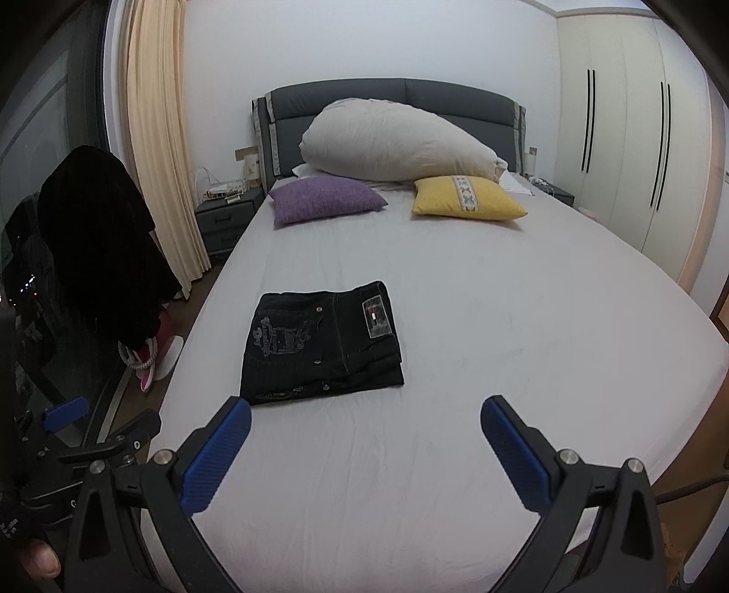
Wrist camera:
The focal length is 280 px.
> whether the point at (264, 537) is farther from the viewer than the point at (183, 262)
no
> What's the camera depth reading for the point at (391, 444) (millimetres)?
roughly 319 mm
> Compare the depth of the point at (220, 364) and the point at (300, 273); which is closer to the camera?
the point at (220, 364)
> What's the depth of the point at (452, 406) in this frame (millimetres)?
roughly 357 mm
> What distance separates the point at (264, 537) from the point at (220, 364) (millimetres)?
roughly 300 mm
